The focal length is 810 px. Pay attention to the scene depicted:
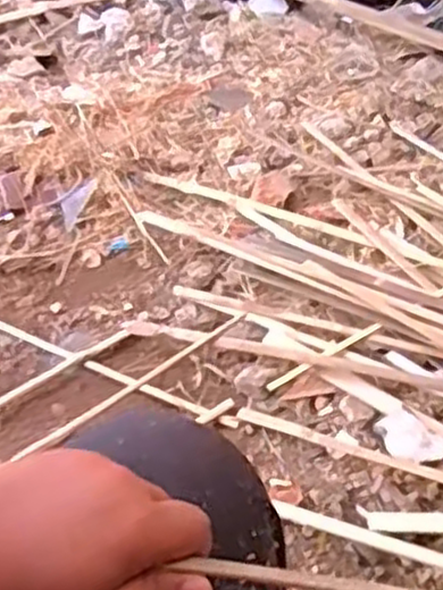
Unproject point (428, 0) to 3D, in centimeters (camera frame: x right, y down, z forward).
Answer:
(43.1, -61.4, 161.5)

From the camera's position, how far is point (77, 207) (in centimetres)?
124.5

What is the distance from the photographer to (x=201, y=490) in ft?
1.569

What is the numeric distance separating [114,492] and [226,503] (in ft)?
0.349

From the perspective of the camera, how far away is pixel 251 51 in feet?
4.945

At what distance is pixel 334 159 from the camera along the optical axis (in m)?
1.293

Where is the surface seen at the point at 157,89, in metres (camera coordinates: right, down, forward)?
(-0.110, -0.364, 1.428)

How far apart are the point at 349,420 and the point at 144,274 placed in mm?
381

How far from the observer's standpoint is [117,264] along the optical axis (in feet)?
3.909

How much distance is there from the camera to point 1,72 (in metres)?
1.448

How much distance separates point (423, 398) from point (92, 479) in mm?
647

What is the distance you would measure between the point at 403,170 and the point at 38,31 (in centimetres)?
72.0

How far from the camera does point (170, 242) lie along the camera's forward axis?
47.27 inches

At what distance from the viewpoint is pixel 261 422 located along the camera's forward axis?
987 millimetres

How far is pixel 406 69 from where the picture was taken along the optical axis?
57.93 inches

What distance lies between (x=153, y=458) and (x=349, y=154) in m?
0.907

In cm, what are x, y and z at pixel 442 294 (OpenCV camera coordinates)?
(28.7, -0.1, 102.6)

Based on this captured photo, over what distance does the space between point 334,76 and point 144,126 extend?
0.360 metres
